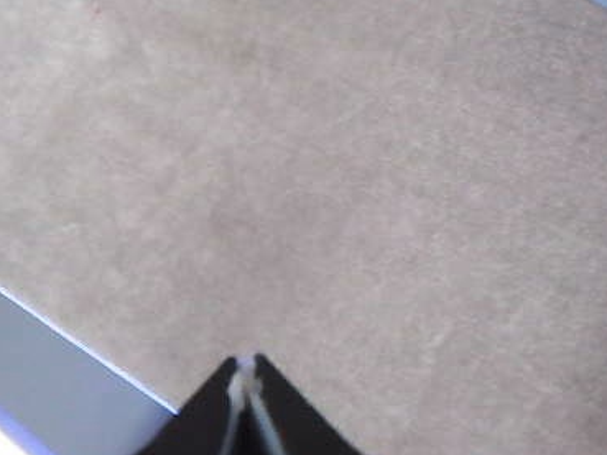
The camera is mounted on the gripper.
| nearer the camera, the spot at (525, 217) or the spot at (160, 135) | spot at (525, 217) |
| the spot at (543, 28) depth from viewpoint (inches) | 12.0 |
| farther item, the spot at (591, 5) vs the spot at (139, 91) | spot at (139, 91) |
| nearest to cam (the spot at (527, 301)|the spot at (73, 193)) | spot at (527, 301) |
